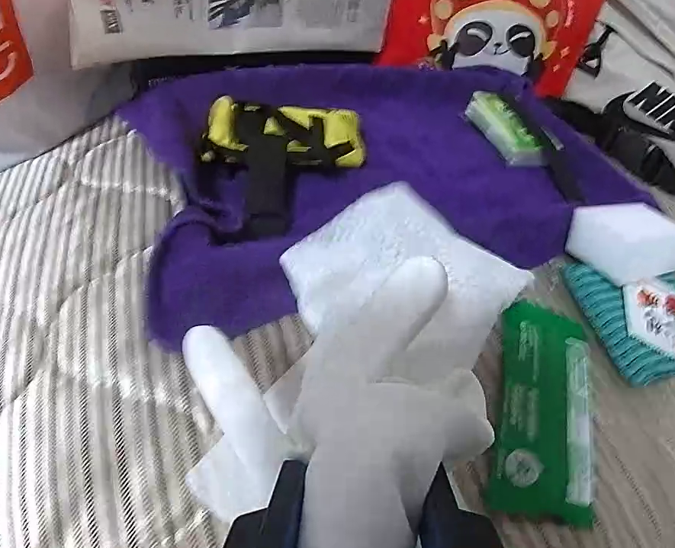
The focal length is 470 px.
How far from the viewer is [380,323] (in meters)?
0.129

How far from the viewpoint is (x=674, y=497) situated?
0.174 metres

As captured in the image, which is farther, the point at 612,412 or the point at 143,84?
the point at 143,84

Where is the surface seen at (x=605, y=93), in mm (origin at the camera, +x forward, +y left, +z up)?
(433, -289, 215)

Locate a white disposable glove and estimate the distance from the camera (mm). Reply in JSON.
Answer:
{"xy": [368, 406], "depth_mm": 114}

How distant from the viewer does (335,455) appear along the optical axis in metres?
0.105

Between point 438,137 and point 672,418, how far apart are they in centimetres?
27.1

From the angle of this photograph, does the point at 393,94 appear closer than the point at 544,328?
No

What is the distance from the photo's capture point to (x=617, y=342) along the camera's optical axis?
22.6cm

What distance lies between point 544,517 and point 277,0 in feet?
1.278

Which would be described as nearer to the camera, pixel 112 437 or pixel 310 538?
pixel 310 538

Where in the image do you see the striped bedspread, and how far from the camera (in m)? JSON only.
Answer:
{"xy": [9, 314], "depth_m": 0.206}

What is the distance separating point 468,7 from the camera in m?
0.375

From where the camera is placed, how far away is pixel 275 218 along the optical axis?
10.03 inches

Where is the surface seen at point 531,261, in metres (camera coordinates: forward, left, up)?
(0.270, -0.118, 0.011)

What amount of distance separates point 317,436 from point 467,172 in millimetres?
274

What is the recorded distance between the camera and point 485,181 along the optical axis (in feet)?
1.091

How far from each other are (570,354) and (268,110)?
246 mm

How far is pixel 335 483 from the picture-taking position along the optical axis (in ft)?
0.328
